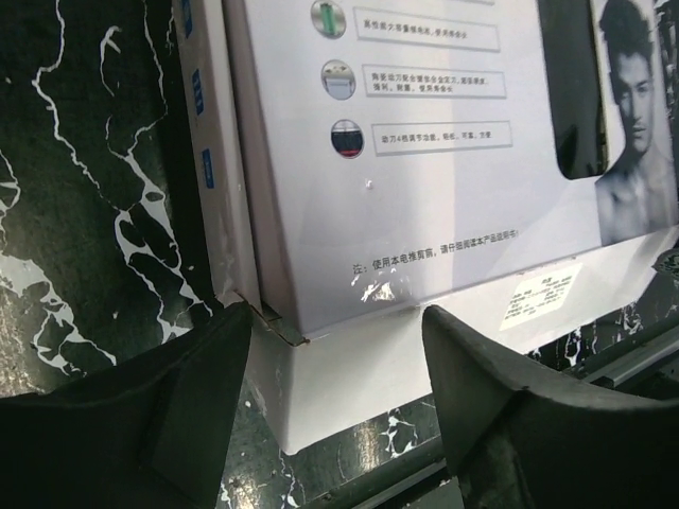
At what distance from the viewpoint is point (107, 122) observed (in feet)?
0.575

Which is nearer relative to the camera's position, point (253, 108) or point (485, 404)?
point (485, 404)

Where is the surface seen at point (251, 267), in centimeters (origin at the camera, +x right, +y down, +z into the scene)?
(-3.2, 0.3, 15.1)

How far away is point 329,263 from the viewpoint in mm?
138

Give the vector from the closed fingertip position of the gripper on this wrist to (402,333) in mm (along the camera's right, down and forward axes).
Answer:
(25, 9, 7)

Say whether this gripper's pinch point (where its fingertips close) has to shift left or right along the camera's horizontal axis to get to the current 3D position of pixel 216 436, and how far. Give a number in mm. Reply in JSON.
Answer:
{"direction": "left", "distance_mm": 31}

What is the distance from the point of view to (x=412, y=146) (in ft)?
0.502

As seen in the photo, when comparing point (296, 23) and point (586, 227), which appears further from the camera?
point (586, 227)

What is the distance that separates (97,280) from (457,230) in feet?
0.515

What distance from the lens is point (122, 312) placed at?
18.9 centimetres

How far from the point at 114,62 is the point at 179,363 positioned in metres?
0.149

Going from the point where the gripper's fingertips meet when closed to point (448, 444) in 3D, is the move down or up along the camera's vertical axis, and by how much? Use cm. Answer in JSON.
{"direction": "down", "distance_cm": 3.2}

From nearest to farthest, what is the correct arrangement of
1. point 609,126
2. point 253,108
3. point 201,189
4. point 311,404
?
point 253,108, point 311,404, point 201,189, point 609,126

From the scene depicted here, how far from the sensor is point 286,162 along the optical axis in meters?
0.132

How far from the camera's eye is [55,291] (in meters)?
0.175

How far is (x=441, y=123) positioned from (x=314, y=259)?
75mm

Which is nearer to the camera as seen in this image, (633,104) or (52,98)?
(52,98)

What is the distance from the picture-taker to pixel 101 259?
182mm

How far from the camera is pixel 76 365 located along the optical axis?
0.183m

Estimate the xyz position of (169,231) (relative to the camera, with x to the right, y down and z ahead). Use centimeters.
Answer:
(-8.1, -1.3, 19.4)

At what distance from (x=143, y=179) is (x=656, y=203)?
278mm

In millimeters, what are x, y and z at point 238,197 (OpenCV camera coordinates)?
(-36, -22, 146)

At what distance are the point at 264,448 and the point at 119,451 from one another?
195mm

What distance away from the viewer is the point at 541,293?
199mm

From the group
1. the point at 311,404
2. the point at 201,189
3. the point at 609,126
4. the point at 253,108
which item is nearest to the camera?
the point at 253,108

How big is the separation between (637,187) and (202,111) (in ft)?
0.758

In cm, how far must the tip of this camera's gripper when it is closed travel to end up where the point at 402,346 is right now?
3.2
